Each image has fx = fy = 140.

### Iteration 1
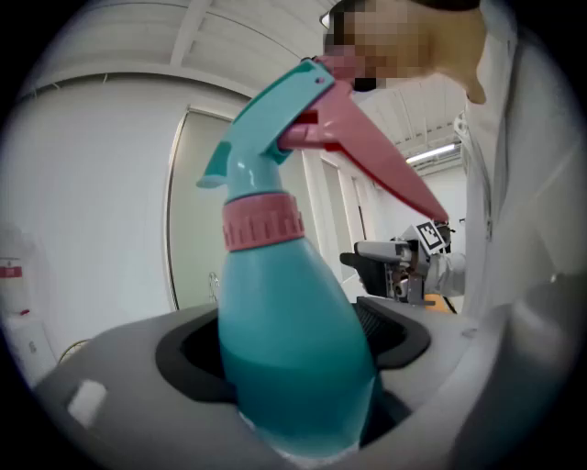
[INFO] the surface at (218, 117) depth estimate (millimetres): 1074
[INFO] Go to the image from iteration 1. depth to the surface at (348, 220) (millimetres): 2402

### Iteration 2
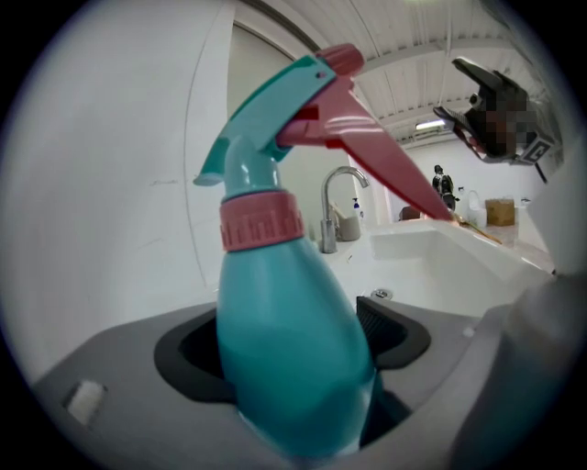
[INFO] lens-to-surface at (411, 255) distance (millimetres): 516
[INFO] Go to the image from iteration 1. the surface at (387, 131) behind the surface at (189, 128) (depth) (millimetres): 950
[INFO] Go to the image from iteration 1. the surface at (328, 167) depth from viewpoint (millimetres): 2321
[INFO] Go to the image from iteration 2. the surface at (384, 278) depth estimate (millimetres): 448
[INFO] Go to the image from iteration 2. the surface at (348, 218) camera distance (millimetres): 537
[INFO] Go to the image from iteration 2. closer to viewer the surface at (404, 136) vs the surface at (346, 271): surface at (346, 271)
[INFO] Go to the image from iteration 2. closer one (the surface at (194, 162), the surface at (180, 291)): surface at (180, 291)
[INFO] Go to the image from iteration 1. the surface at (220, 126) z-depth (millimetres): 1094
